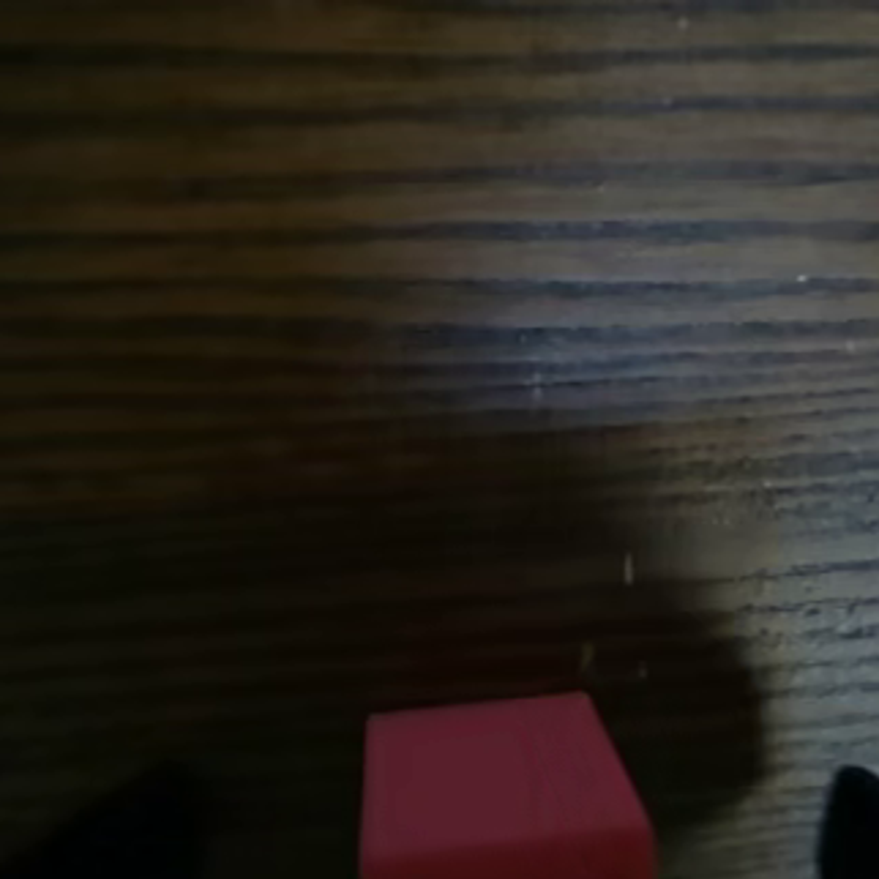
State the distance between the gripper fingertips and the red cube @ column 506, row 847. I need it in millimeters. Close to 23 mm.
